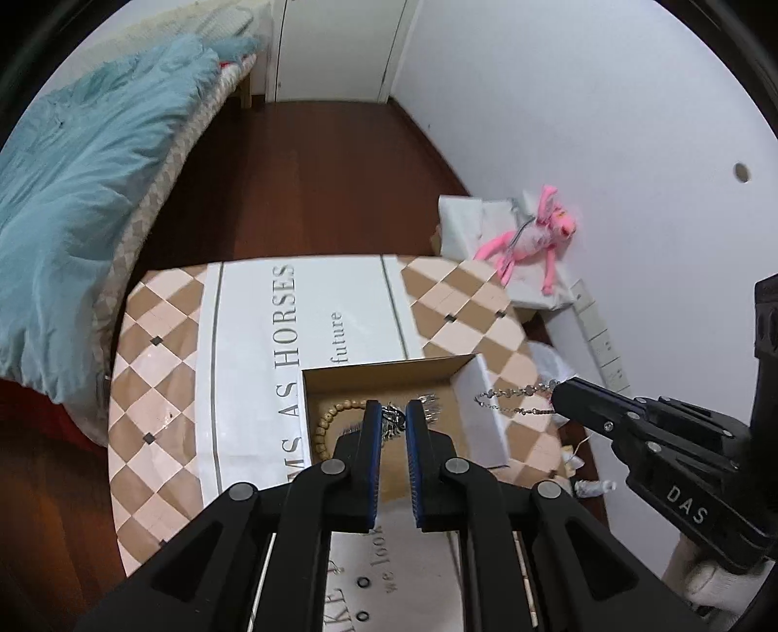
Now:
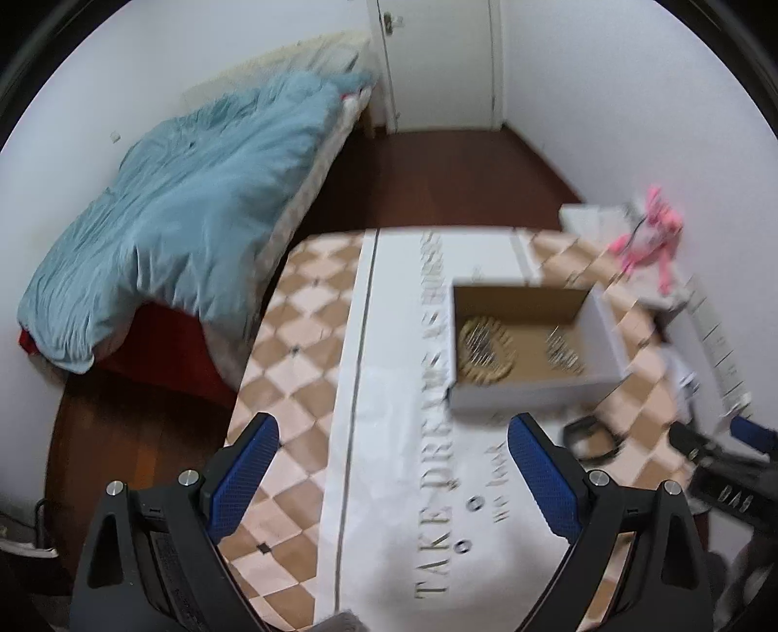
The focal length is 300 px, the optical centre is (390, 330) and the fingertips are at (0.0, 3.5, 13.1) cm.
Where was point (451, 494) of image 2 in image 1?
[339, 577]
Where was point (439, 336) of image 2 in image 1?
[296, 415]
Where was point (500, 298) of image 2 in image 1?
[359, 374]
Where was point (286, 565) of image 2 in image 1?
out of view
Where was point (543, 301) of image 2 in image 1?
[412, 370]
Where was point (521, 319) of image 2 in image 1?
[385, 386]
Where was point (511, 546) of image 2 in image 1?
[407, 609]
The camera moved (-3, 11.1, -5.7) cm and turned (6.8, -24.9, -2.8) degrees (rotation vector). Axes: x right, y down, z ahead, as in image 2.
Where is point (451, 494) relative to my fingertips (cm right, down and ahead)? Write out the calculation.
In image 1: (339, 577)
Lens distortion: too large to triangulate
Depth by eye ~ 24.7 cm
Right of the camera ~ 5.6 cm
Down from the camera ~ 15.4 cm
Offset = (right, down, depth) - fingertips = (5.6, 15.4, 24.7) - (0.0, 3.5, 13.1) = (5.6, 11.9, 11.6) cm
If I closed now, would that point be between the fingertips? no
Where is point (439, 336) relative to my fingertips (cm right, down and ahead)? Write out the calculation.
In image 1: (296, 415)
Lens distortion: small
With the camera's turn undone = (296, 415) rotated by (-6.8, 24.9, 2.8) degrees = (424, 449)
Disparity in y = 449 - 336 = 113 px
Pixels from centre = 449 - 330 = 119 px
Depth = (focal length * move down - pixels from centre * move ahead) / disparity = (300 * 11.1 - 119 * (-5.7)) / 113 = (3330 - (-678.3)) / 113 = 4008.3 / 113 = 35.5 cm
Right of the camera = (x - centre x) * depth / focal length = (439 - 390) * 35.5 / 300 = 5.8 cm
Down from the camera = (y - centre y) * depth / focal length = (336 - 330) * 35.5 / 300 = 0.7 cm
Offset = (right, down, depth) - fingertips = (5.8, 0.7, 35.5) - (0.0, 3.5, 13.1) = (5.8, -2.8, 22.4) cm
If I closed now, would that point be between the fingertips? no
